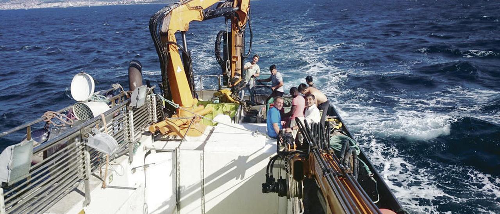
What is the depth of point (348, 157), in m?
4.766
